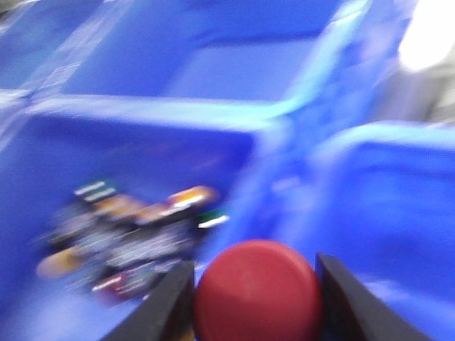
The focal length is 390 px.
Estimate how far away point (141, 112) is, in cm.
38.6
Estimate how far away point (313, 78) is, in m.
0.320
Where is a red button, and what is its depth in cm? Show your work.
Position in the image: (258, 304)
Opposite edges: (194, 310), (321, 310)
Apparent span = 321 - 194 = 127 px
Real span ≈ 3.3 cm
Distance from the camera = focal length · real span / apparent span = 390 · 3.3 / 127 = 10.1 cm
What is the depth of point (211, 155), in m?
0.391
